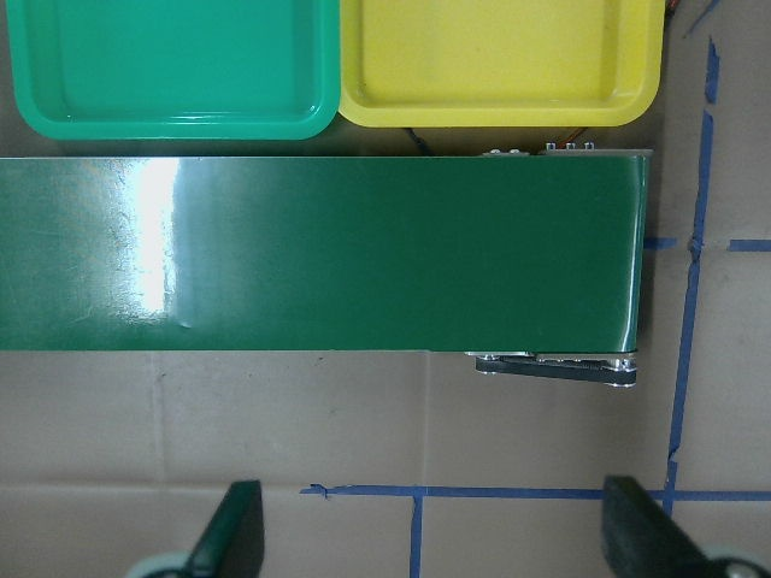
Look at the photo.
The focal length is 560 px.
Looking through the gripper camera, what's the vertical distance between the gripper's aim line and the yellow tray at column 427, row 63 in millimeters? Return JSON. Use signs: + is down.
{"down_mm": -217}

